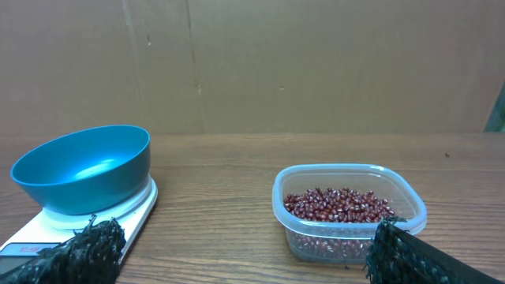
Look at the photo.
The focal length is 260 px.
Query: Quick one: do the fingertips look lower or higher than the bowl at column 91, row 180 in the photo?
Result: lower
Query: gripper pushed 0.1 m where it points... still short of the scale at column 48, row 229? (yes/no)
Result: yes
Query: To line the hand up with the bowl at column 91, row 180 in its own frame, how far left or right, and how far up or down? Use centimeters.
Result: 18.3 cm left, then 9.2 cm down
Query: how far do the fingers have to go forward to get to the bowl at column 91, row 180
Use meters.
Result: 0.174 m
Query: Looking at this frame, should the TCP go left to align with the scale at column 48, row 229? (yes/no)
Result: yes
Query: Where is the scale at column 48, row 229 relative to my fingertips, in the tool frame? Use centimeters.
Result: 26.1 cm left, then 16.9 cm down, then 17.6 cm forward
